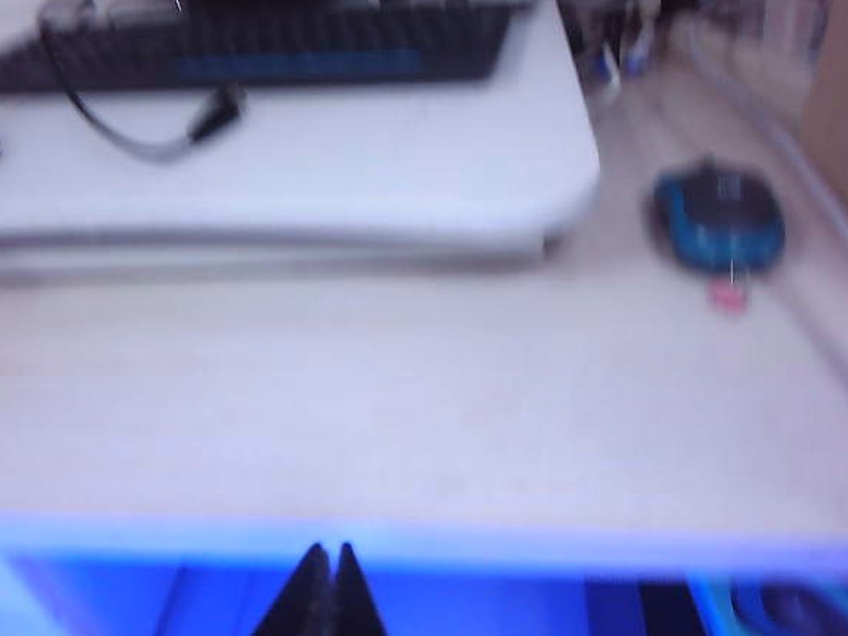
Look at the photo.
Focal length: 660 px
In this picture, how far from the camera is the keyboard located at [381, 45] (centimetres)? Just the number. 45.4
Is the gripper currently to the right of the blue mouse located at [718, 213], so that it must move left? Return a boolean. False
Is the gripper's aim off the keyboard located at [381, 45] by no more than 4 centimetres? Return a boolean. True
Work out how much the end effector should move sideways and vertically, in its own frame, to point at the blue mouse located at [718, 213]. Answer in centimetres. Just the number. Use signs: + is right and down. 16.9, 6.3
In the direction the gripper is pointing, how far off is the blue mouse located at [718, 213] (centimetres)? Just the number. 25.6
